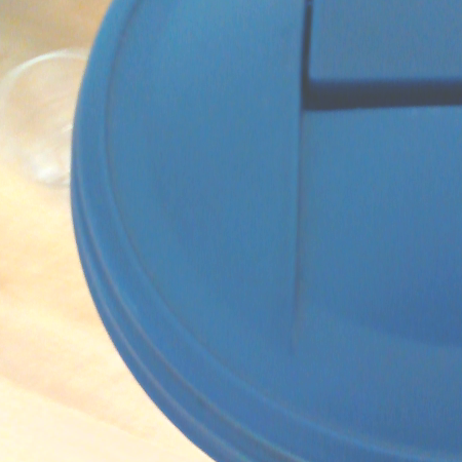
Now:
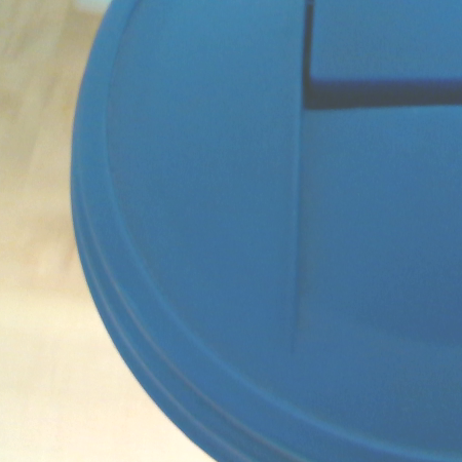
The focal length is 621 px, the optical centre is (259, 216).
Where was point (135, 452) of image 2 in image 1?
out of view
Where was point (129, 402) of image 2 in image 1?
out of view
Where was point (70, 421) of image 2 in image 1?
out of view
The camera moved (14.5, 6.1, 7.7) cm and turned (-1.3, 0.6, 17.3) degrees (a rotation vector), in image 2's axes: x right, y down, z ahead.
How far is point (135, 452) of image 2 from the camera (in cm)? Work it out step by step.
Match in image 1: out of view, so can't triangulate
Depth by eye ≈ 32.9 cm
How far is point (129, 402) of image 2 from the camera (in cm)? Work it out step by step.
Match in image 1: out of view, so can't triangulate
Depth by eye ≈ 33.8 cm
